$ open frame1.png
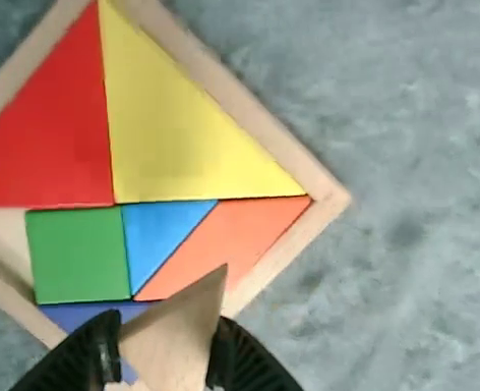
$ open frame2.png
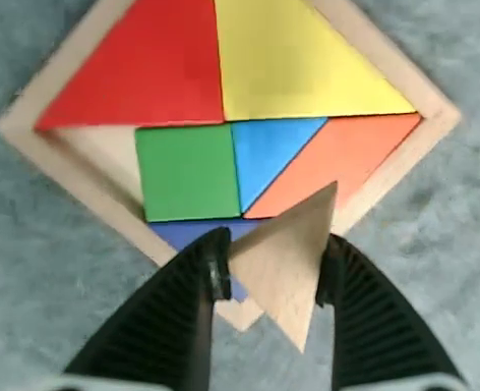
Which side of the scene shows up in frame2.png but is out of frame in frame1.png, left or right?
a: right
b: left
b
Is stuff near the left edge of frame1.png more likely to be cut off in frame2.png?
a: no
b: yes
a
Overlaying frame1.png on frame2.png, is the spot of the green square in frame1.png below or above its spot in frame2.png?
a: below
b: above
a
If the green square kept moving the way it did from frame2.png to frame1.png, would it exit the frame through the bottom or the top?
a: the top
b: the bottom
b
